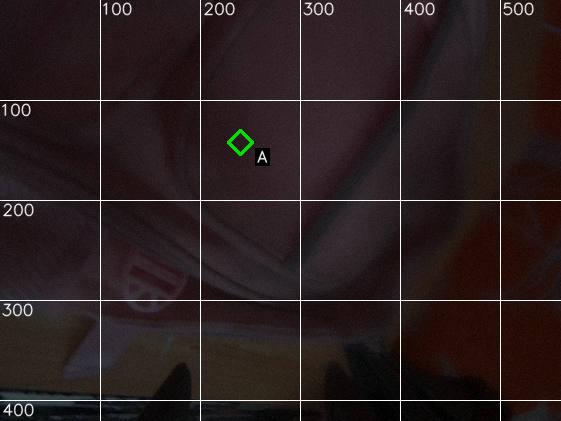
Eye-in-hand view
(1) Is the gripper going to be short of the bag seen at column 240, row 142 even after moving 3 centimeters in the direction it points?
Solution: yes
